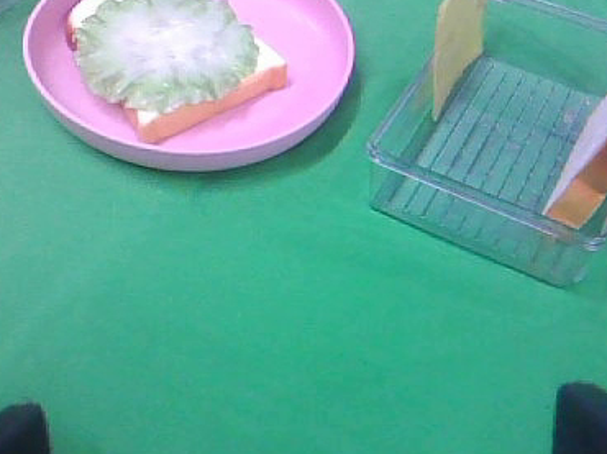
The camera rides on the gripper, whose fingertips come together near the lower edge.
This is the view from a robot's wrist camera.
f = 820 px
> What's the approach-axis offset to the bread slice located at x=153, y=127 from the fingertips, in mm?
Approx. 372 mm.
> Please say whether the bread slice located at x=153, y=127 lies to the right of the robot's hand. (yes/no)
No.
